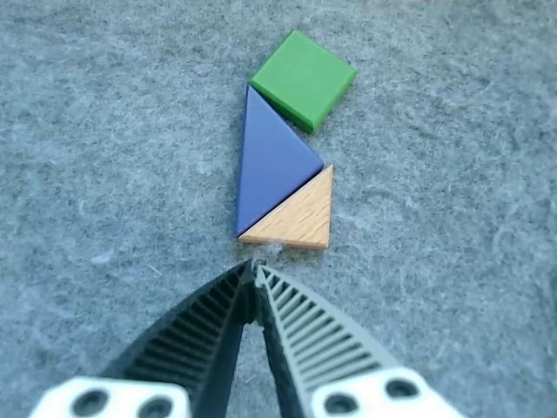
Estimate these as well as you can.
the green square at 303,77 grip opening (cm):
3
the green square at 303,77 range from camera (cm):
17
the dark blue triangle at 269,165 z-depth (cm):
16
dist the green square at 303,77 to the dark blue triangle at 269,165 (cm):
4
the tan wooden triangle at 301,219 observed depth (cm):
15
